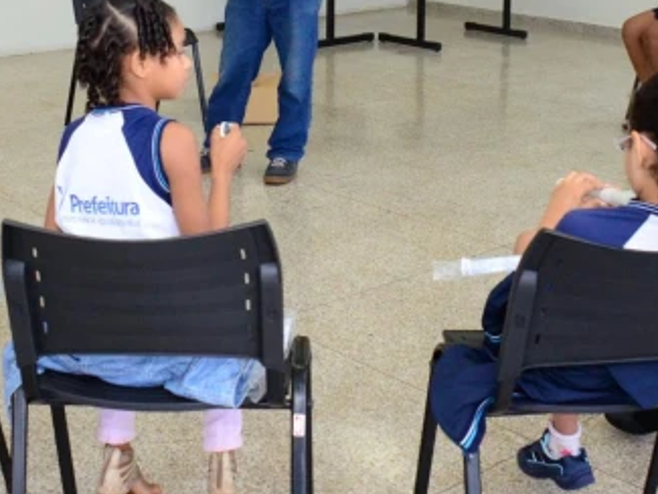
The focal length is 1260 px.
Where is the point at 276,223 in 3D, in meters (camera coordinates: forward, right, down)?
(4.11, -0.17, -0.08)

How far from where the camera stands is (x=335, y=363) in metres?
3.03

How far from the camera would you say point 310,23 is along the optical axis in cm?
458

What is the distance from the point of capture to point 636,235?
1956 mm

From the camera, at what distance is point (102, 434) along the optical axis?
2.35 metres

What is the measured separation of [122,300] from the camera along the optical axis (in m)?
1.78

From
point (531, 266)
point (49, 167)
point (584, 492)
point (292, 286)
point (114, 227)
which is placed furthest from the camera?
point (49, 167)

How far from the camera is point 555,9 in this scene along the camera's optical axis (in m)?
8.23

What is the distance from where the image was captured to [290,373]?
2.01m

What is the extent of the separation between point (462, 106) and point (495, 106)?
0.15m

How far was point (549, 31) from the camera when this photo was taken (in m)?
8.07

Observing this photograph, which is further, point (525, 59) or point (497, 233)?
point (525, 59)

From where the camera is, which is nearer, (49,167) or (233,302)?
(233,302)

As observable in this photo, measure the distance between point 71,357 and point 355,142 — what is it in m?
3.31

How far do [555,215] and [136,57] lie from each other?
74 centimetres

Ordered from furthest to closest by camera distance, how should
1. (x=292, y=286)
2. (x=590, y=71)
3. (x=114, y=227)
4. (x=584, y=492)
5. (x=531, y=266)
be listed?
(x=590, y=71) > (x=292, y=286) > (x=584, y=492) > (x=114, y=227) > (x=531, y=266)

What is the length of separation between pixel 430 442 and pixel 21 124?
12.1ft

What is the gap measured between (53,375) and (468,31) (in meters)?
6.36

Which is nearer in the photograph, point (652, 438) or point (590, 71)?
point (652, 438)

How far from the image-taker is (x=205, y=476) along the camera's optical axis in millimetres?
2514

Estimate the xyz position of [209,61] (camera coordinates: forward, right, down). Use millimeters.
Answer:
(7002, -672, -1042)

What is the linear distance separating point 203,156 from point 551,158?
4.41 ft

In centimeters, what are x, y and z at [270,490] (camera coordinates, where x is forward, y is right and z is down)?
(246, -11, 47)
